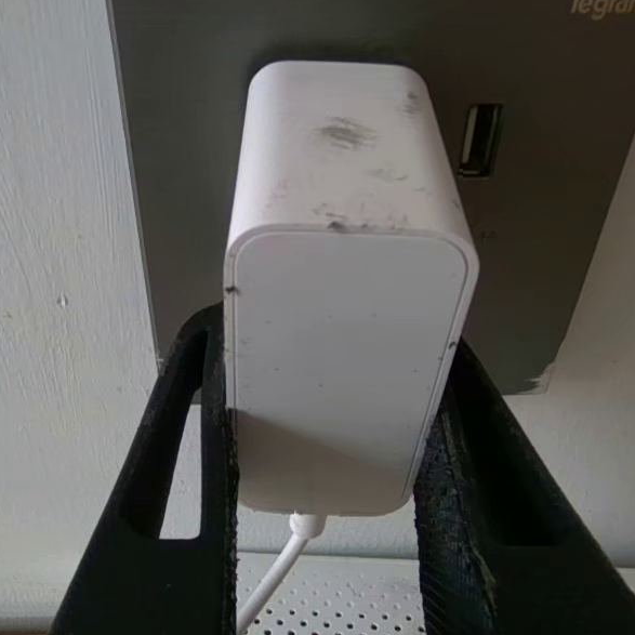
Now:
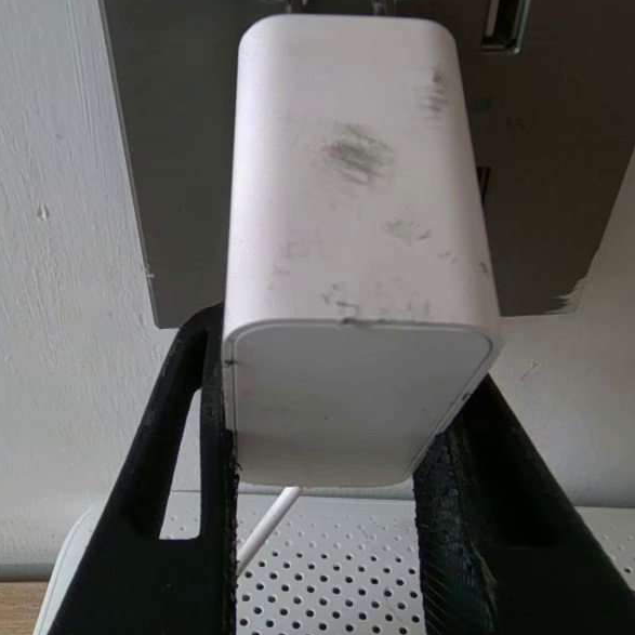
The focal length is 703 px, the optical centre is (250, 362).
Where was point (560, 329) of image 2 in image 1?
[532, 404]
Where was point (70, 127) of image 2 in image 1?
[91, 229]
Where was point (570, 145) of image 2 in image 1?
[536, 254]
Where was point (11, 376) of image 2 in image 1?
[23, 444]
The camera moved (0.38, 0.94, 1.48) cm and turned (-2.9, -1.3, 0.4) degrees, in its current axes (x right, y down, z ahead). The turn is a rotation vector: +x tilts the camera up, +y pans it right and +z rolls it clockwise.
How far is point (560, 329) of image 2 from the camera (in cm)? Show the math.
Match in image 1: (532, 404)
Lens distortion: small
Corrected for the turn = (532, 404) rotated by (2.9, 1.3, -0.4) degrees = (550, 367)
Disparity in y = 367 - 329 = 38 px
Pixels from centre = 367 - 362 = 5 px
Depth = (focal length * move down - pixels from centre * move ahead) / disparity = (703 * 0.94 - 5 * 1.48) / 38 = (660.82 - 7.4) / 38 = 653.42 / 38 = 17.2 cm
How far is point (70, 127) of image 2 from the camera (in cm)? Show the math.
Match in image 1: (91, 229)
Lens distortion: small
Corrected for the turn = (91, 229) rotated by (2.9, 1.3, -0.4) degrees = (105, 194)
Disparity in y = 194 - 127 = 67 px
Pixels from centre = 194 - 362 = -168 px
Depth = (focal length * move down - pixels from centre * move ahead) / disparity = (703 * 0.94 - (-168) * 1.48) / 67 = (660.82 - (-248.64)) / 67 = 909.46 / 67 = 13.6 cm
